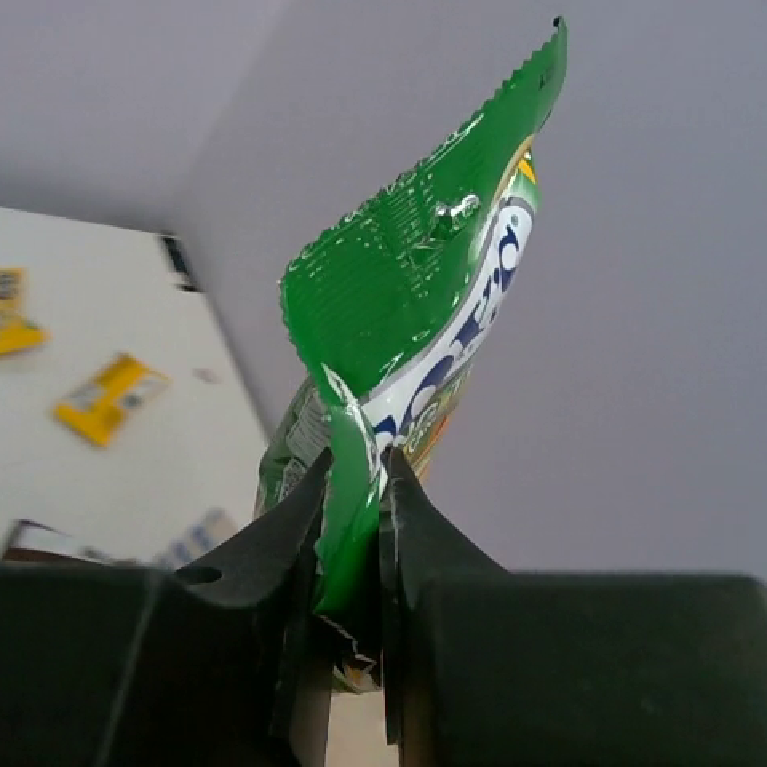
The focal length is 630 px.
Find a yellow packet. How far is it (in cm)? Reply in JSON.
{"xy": [95, 411], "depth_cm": 68.6}
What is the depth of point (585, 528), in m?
0.57
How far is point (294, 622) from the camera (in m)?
0.08
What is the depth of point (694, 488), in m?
0.51
